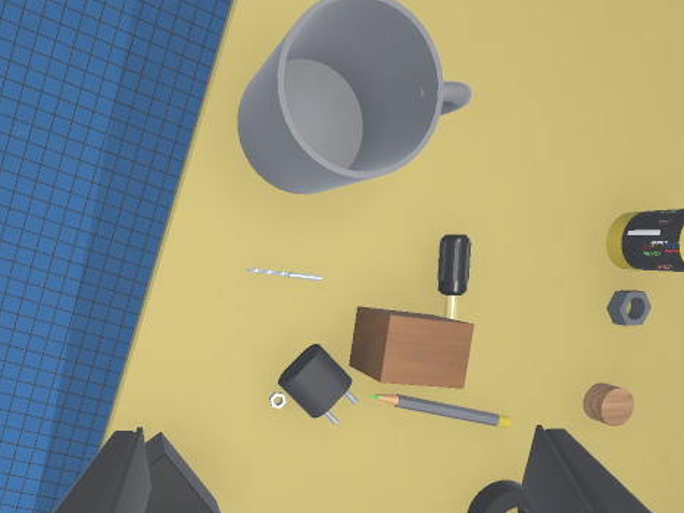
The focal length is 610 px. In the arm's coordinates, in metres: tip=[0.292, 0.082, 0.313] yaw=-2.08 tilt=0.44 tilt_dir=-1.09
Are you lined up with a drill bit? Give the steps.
Drill bit: pixel (286, 274)
Going straight down, the gripper lands at: (186, 306)
Offset right in the picture ≈ 0.065 m
Offset up in the picture ≈ 0.020 m
Picture right, in the arm's axes = (cos(yaw), sin(yaw)) = (cos(-2.08), sin(-2.08)) = (-0.487, -0.873)
Picture up, in the arm's axes = (-sin(yaw), cos(yaw)) = (0.873, -0.487)
Move = offset right · picture right + offset up · picture up = 0.065 · (-0.487, -0.873) + 0.020 · (0.873, -0.487) = (-0.014, -0.066) m
New position = tip + move = (0.292, 0.082) + (-0.014, -0.066) = (0.278, 0.016) m
Length of the move = √((-0.014)² + (-0.066)²) = 0.067 m
Lined up (within 0.02 m)? 0.067 ≥ 0.02, so no
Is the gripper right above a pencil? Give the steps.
Pencil: pixel (446, 410)
Going straight down, the gripper lands at: (186, 306)
Offset right in the picture ≈ 0.184 m
Offset up in the picture ≈ -0.078 m
Picture right, in the arm's axes = (cos(yaw), sin(yaw)) = (cos(-2.08), sin(-2.08)) = (-0.487, -0.873)
Picture up, in the arm's axes = (-sin(yaw), cos(yaw)) = (0.873, -0.487)
Move = offset right · picture right + offset up · picture up = 0.184 · (-0.487, -0.873) + (-0.078) · (0.873, -0.487) = (-0.158, -0.123) m
New position = tip + move = (0.292, 0.082) + (-0.158, -0.123) = (0.134, -0.041) m
Length of the move = √((-0.158)² + (-0.123)²) = 0.200 m
Lined up (within 0.02 m)? 0.200 ≥ 0.02, so no
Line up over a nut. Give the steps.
Nut: pixel (278, 404)
Going straight down, the gripper lands at: (186, 306)
Offset right in the picture ≈ 0.060 m
Offset up in the picture ≈ -0.067 m
Picture right, in the arm's axes = (cos(yaw), sin(yaw)) = (cos(-2.08), sin(-2.08)) = (-0.487, -0.873)
Picture up, in the arm's axes = (-sin(yaw), cos(yaw)) = (0.873, -0.487)
Move = offset right · picture right + offset up · picture up = 0.060 · (-0.487, -0.873) + (-0.067) · (0.873, -0.487) = (-0.088, -0.020) m
New position = tip + move = (0.292, 0.082) + (-0.088, -0.020) = (0.204, 0.062) m
Length of the move = √((-0.088)² + (-0.020)²) = 0.090 m
Lined up before moving (within 0.02 m)? 0.090 ≥ 0.02, so no
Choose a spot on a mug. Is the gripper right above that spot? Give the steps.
Mug: pixel (344, 96)
Going straight down, the gripper lands at: (186, 306)
Offset right in the picture ≈ 0.104 m
Offset up in the picture ≈ 0.132 m
Picture right, in the arm's axes = (cos(yaw), sin(yaw)) = (cos(-2.08), sin(-2.08)) = (-0.487, -0.873)
Picture up, in the arm's axes = (-sin(yaw), cos(yaw)) = (0.873, -0.487)
Move = offset right · picture right + offset up · picture up = 0.104 · (-0.487, -0.873) + 0.132 · (0.873, -0.487) = (0.065, -0.155) m
New position = tip + move = (0.292, 0.082) + (0.065, -0.155) = (0.357, -0.073) m
Length of the move = √(0.065² + (-0.155)²) = 0.168 m
Lined up (within 0.02 m)? 0.168 ≥ 0.02, so no
